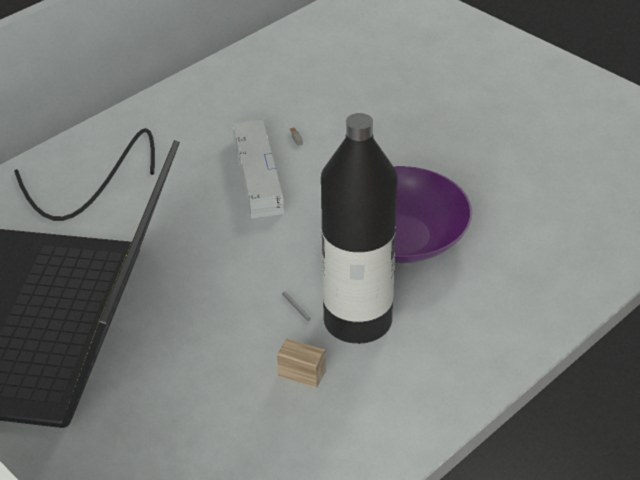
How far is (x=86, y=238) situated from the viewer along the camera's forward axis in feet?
5.22

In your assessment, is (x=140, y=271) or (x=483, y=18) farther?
(x=483, y=18)

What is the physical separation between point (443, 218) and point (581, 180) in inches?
8.99

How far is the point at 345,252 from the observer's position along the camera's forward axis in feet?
4.45

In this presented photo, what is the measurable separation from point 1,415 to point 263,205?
46.6 cm

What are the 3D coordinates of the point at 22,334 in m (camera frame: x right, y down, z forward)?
(-0.372, 0.118, 1.459)

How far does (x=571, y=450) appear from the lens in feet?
7.73

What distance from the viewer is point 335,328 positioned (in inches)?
57.19

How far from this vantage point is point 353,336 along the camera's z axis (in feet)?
4.75

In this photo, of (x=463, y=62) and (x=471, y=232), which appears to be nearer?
(x=471, y=232)

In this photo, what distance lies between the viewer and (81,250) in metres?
1.57

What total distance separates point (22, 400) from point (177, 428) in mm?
189

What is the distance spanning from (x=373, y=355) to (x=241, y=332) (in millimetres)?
170

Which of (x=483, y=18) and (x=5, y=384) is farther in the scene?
(x=483, y=18)

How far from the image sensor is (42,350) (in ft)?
4.72

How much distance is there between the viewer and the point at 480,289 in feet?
5.00

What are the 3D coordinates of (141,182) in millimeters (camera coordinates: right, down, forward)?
(-260, -84, 1699)

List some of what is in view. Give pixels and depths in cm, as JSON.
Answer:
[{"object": "block", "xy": [301, 363], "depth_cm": 138.1}]
